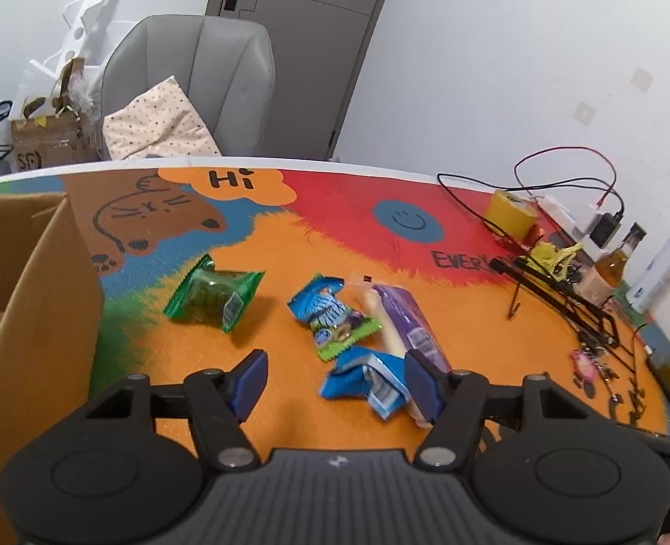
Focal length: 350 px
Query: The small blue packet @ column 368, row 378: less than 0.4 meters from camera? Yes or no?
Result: yes
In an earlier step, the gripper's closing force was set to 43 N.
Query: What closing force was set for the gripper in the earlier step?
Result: The closing force was set to 43 N.
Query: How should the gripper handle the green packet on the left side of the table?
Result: It should grasp the packet gently across its middle so that the wrapper and its contents are not crushed.
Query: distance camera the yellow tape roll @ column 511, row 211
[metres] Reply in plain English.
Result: Around 0.449 meters.
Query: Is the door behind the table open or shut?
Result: It appears shut.
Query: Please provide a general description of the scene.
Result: Several wrapped items lie on a brightly painted table in front of a black two-fingered gripper. A cardboard box stands on the left, while cables, a bottle and assorted items are gathered on the right. A grey chair holding a patterned cushion is positioned behind the table.
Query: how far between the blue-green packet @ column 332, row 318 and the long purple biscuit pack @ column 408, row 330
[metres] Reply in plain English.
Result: Roughly 0.054 meters in a straight line.
